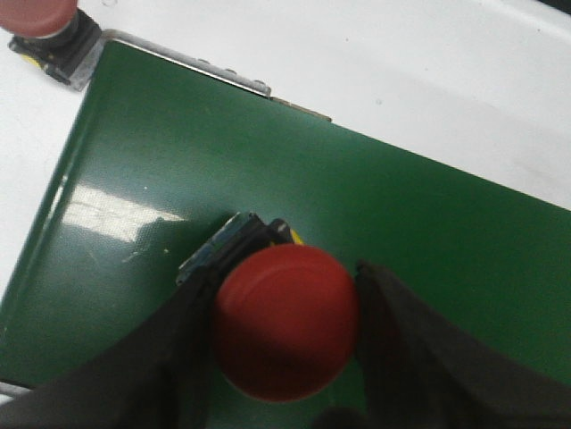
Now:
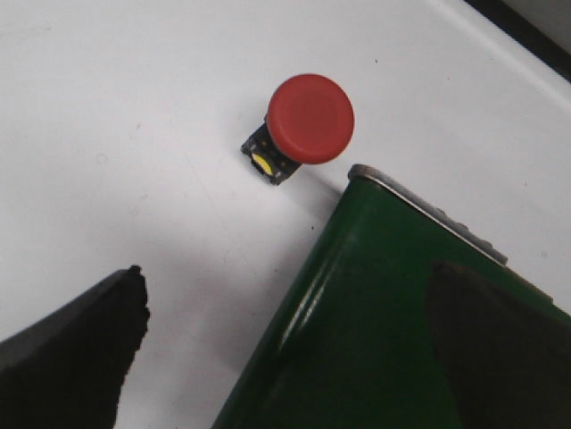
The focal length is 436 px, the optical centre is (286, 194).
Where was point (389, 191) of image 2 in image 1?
[132, 48]
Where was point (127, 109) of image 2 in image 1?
out of view
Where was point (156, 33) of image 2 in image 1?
out of view
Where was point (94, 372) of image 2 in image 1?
on the gripper
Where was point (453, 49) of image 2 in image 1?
out of view
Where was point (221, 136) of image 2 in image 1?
[12, 55]
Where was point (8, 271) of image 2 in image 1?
out of view
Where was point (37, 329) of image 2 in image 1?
on the gripper
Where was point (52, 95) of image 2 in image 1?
out of view
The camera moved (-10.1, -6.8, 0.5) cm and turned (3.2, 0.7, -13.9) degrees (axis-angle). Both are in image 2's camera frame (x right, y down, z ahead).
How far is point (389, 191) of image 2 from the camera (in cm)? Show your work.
Match in image 1: (132, 48)
Lens distortion: small
Corrected for the turn = (132, 48) rotated by (-3.2, -0.7, 13.9) degrees = (165, 41)
Disparity in x = 165 − 389 = -224 px
Pixels from centre = 165 − 286 = -121 px
Depth = (focal length × move right − pixels from centre × move ahead) / disparity = (436 × (-10.1) − (-121) × 0.5) / (-224) = (-4403.6 − (-60.5)) / (-224) = -4343.1 / (-224) = 19.4 cm
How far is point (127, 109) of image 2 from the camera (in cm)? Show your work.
Match in image 1: out of view, so can't triangulate
Estimated depth ≈ 24.1 cm
